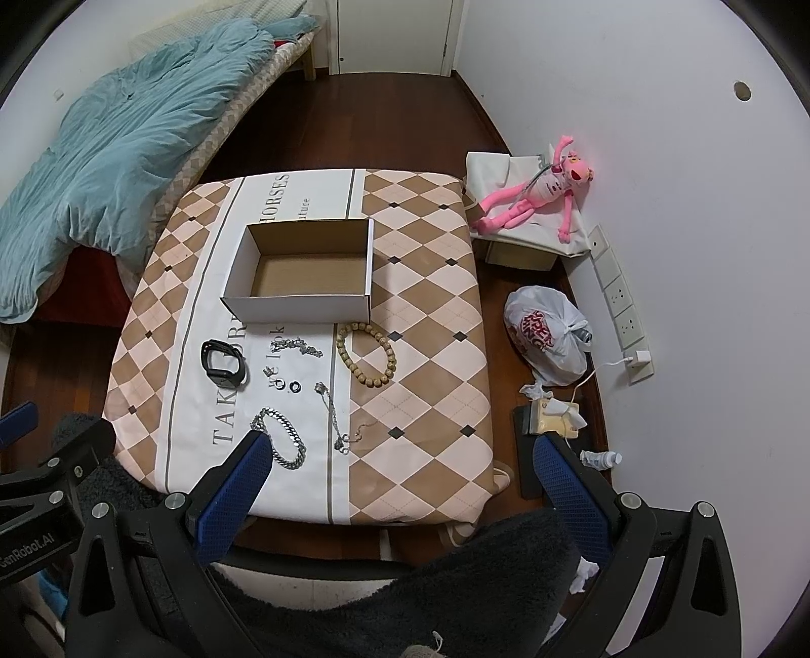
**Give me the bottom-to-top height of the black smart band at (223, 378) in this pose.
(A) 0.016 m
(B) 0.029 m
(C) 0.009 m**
B

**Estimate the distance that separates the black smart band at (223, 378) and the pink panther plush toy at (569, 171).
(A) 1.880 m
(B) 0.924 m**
B

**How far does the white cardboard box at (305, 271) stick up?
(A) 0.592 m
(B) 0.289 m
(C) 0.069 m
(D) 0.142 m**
C

